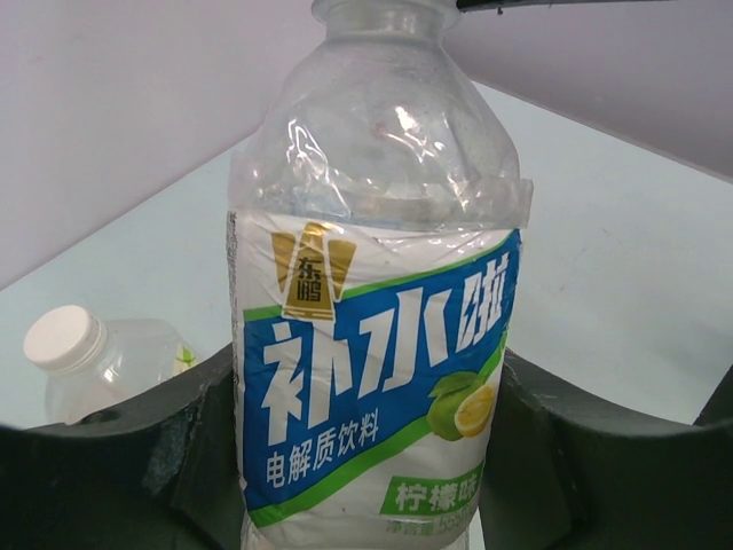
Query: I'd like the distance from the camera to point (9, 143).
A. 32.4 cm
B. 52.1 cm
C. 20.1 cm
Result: B. 52.1 cm
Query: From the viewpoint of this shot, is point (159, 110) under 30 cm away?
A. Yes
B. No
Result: B. No
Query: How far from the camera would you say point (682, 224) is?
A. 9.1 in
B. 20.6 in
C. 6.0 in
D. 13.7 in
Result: B. 20.6 in
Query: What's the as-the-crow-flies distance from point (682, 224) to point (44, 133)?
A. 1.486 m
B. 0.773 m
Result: B. 0.773 m
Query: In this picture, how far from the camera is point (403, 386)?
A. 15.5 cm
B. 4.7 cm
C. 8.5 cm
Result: C. 8.5 cm
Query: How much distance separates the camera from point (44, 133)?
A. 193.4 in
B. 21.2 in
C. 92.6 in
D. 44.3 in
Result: B. 21.2 in
